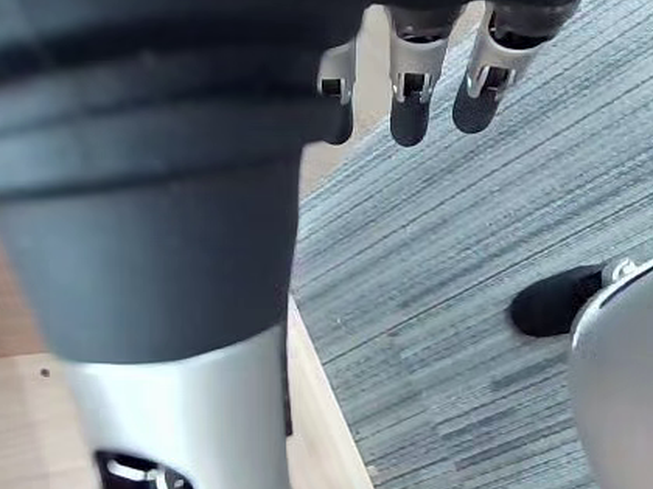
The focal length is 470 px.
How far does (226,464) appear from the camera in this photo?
0.066 metres

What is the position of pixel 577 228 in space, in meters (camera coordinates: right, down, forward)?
(0.302, -0.019, 0.554)

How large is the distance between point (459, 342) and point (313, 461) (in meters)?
0.254

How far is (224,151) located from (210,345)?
0.084ft

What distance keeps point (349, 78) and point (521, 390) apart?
530mm

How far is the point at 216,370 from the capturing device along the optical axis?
0.062m

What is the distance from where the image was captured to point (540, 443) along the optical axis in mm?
548

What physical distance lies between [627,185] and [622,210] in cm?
2.9

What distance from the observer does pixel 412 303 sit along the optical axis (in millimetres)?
638

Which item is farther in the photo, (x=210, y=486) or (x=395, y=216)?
(x=395, y=216)

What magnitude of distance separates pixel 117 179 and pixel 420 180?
24.53 inches

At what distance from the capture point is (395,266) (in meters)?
0.654

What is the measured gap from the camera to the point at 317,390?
66.4 centimetres

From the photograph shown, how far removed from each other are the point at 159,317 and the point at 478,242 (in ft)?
1.930

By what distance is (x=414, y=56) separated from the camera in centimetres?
15.2

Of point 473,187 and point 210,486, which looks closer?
point 210,486

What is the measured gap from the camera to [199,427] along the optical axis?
64 mm

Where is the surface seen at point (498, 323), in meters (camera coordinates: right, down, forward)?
(0.218, 0.100, 0.584)

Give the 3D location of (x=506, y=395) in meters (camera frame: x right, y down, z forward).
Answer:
(0.223, 0.187, 0.571)

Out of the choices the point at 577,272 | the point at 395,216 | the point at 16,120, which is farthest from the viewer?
the point at 395,216

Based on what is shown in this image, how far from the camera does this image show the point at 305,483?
625mm

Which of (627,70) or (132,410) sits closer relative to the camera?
(132,410)

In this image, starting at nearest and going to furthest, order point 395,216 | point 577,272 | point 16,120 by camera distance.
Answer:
point 16,120 → point 577,272 → point 395,216
